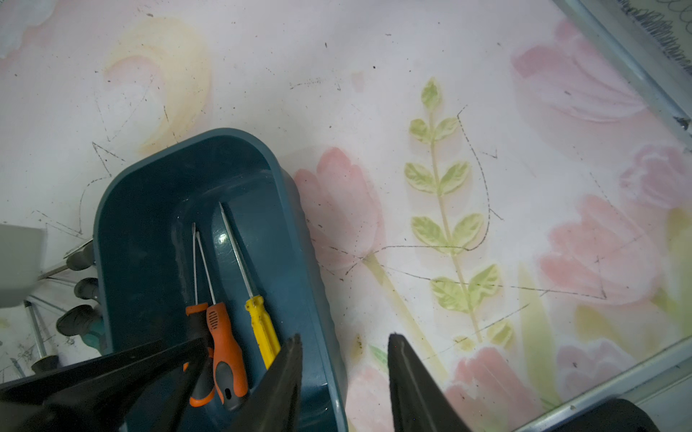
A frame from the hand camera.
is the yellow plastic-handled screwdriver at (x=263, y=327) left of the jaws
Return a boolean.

true

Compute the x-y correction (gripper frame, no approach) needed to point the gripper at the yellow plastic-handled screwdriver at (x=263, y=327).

left: 7.2 cm / down: 9.3 cm

